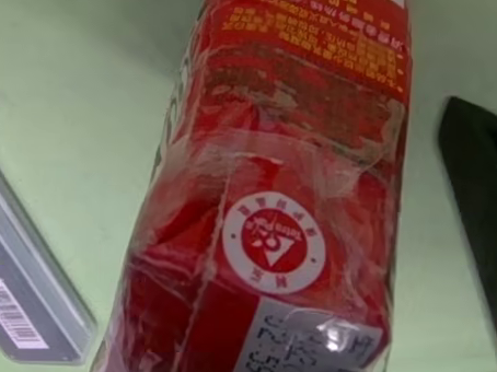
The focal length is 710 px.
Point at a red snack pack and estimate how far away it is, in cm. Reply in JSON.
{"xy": [249, 335], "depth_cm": 7.6}
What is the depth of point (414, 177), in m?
0.167
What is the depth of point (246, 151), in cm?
8.5
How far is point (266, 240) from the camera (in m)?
0.078
